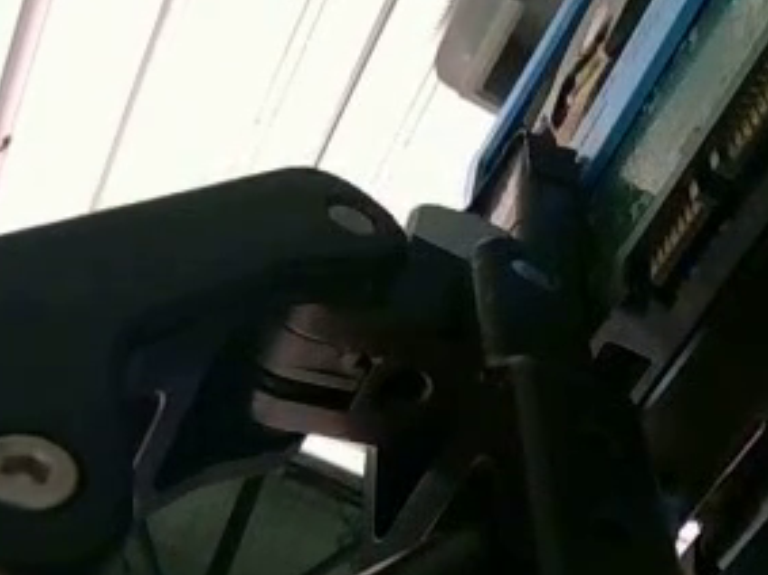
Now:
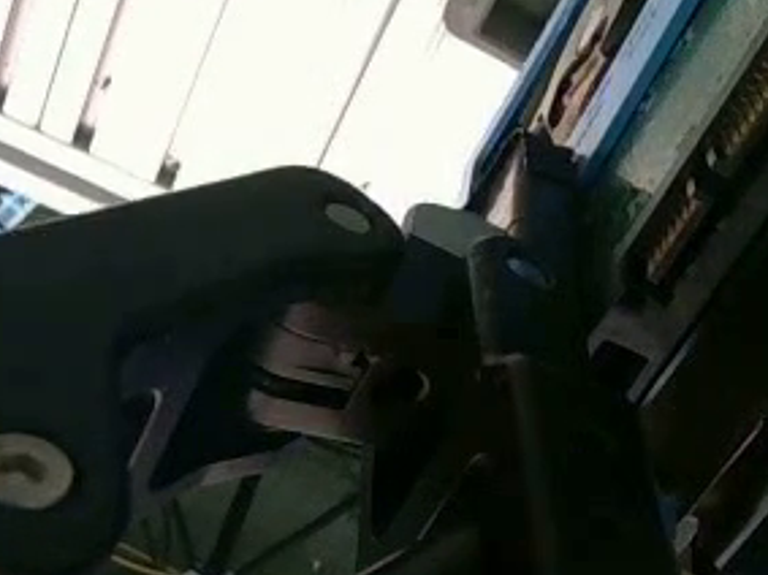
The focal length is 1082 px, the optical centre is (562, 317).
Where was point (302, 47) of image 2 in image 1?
[253, 99]
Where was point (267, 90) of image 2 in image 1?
[209, 154]
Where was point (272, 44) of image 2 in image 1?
[214, 96]
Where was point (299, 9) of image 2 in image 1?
[248, 51]
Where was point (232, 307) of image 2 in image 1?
on the gripper
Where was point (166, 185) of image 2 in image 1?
hidden
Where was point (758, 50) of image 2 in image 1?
on the gripper
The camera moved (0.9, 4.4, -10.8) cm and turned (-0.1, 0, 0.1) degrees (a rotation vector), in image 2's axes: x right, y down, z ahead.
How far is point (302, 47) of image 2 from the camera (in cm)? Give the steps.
In image 1: (253, 99)
Lens distortion: small
Corrected for the turn = (253, 99) rotated by (0.1, 0, -0.1) degrees = (253, 98)
Parallax in y = 98 - 47 = 51 px
Pixels from centre = 98 - 317 = -219 px
Depth = (focal length * move down - pixels from centre * move ahead) / parallax = (1082 * 4.4 - (-219) * (-10.8)) / 51 = (4760.8 - 2365.2) / 51 = 2395.6 / 51 = 47.0 cm
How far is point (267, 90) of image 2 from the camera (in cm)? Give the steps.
In image 1: (209, 154)
Lens distortion: small
Corrected for the turn = (209, 154) rotated by (0.1, 0, -0.1) degrees = (209, 153)
Parallax in y = 153 - 90 = 63 px
Pixels from centre = 153 - 317 = -164 px
Depth = (focal length * move down - pixels from centre * move ahead) / parallax = (1082 * 4.4 - (-164) * (-10.8)) / 63 = (4760.8 - 1771.2) / 63 = 2989.6 / 63 = 47.5 cm
